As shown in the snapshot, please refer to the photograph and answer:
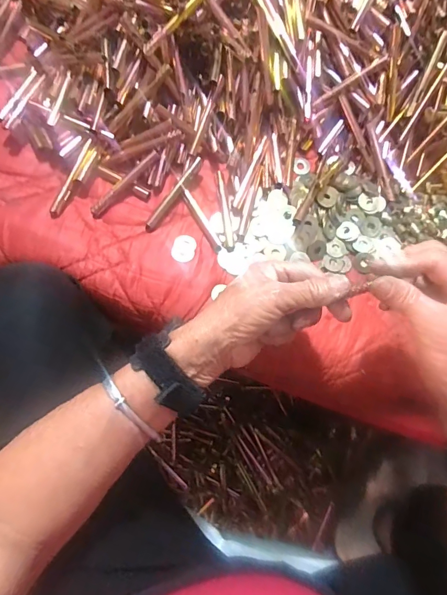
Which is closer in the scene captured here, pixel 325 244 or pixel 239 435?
pixel 325 244

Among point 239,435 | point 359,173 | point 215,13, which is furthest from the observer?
point 239,435

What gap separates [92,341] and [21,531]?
178 millimetres

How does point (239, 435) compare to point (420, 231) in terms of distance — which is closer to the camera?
point (420, 231)

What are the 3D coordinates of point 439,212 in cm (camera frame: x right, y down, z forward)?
(23.9, -9.4, 44.8)

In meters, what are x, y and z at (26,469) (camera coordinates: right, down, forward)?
(-0.136, 0.120, 0.280)

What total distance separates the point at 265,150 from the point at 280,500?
0.583 metres

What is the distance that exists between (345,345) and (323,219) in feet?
0.436

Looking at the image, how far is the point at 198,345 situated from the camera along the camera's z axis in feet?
0.982

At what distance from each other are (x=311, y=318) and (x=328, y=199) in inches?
6.22

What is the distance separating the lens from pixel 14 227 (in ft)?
1.313

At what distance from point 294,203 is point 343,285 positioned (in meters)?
0.154

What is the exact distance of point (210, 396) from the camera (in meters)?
0.761

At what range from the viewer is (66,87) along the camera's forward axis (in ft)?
1.350

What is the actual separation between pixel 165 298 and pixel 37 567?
0.235m

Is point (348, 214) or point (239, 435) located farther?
point (239, 435)

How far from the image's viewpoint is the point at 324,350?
398 mm

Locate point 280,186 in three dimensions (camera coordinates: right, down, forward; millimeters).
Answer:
(62, -120, 437)

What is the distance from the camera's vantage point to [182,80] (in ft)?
1.391

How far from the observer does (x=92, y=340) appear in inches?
15.86

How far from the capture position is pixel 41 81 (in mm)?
424

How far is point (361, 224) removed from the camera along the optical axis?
1.422 feet

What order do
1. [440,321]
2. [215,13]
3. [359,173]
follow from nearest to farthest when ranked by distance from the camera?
[440,321], [215,13], [359,173]
